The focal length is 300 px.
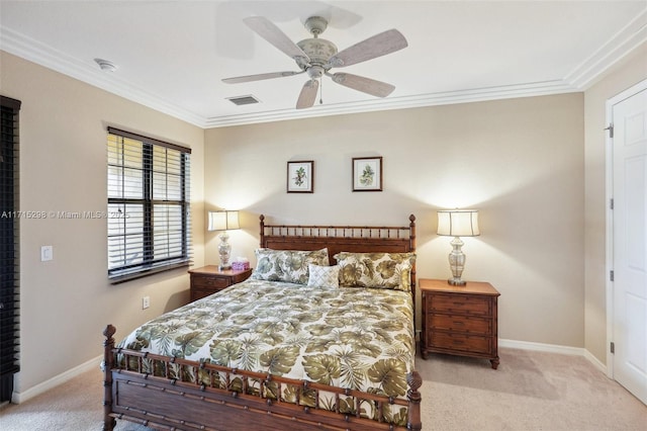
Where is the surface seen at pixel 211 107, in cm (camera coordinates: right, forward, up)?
(-144, 390, 138)

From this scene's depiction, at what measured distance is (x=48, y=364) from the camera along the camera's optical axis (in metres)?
2.56

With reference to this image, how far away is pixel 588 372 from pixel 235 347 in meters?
3.18

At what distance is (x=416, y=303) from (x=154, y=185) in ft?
11.2

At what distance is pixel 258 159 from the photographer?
13.8 feet

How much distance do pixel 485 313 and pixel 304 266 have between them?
1871mm

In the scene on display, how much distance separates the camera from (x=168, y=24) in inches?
85.1

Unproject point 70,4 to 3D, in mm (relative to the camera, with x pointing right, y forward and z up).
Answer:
(-1633, 1955, 1359)

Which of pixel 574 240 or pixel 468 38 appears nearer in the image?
pixel 468 38

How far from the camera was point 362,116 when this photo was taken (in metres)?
3.76

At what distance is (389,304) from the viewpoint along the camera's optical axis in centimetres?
262

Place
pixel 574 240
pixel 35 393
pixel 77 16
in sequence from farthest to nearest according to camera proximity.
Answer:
pixel 574 240 > pixel 35 393 > pixel 77 16

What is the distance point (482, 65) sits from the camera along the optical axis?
2756 mm

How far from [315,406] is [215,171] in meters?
3.56

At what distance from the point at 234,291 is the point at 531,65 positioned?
11.4 ft

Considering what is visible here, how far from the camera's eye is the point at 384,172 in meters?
3.68

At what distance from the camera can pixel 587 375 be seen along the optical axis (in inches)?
107

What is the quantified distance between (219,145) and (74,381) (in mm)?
3091

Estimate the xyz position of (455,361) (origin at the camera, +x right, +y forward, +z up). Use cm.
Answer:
(132, 304, -146)

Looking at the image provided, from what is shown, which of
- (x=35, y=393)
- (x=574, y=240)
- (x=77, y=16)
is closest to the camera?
(x=77, y=16)

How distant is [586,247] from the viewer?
3051 mm

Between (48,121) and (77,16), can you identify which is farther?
(48,121)
